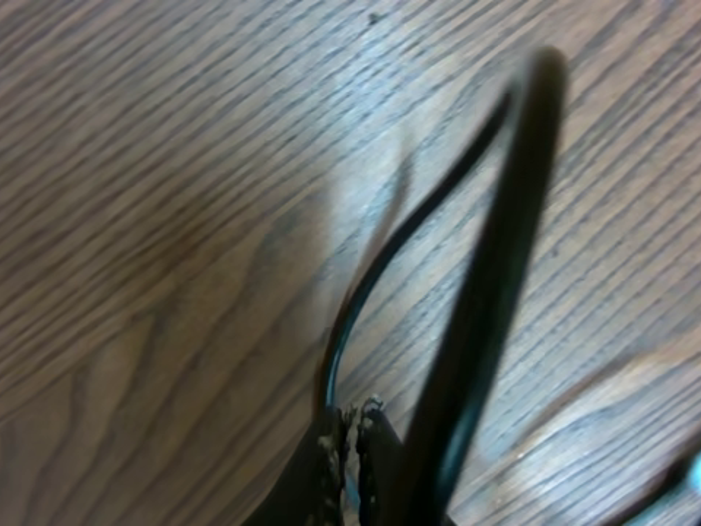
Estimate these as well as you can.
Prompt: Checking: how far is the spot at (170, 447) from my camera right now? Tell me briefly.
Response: The spot at (170, 447) has a depth from the camera of 16.3 cm.

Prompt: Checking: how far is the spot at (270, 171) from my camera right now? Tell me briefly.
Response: The spot at (270, 171) has a depth from the camera of 15.0 cm.

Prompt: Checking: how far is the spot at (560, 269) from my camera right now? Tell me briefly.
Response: The spot at (560, 269) has a depth from the camera of 16.4 cm.

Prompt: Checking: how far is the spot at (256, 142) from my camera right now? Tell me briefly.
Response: The spot at (256, 142) has a depth from the camera of 14.8 cm.

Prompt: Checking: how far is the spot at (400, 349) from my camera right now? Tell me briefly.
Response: The spot at (400, 349) has a depth from the camera of 16.4 cm.

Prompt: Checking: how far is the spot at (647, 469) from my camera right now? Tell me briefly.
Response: The spot at (647, 469) has a depth from the camera of 18.1 cm.

